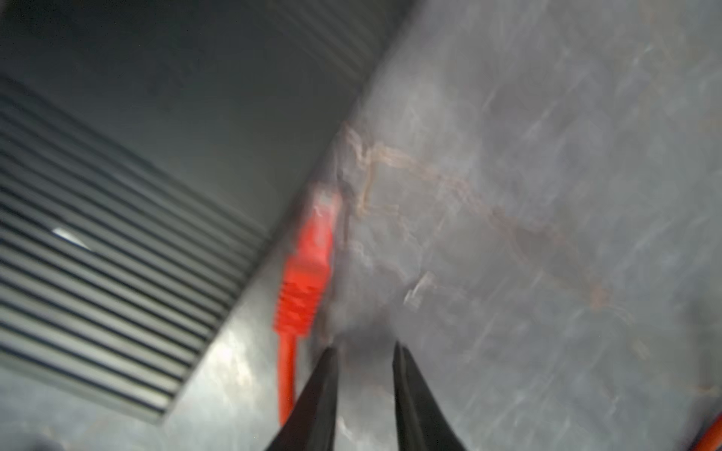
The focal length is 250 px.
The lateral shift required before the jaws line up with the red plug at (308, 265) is 2 centimeters left.
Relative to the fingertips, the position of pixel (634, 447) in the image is lower.
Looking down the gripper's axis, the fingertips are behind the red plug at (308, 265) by 1 centimeter.
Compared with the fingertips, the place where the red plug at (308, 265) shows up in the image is higher.
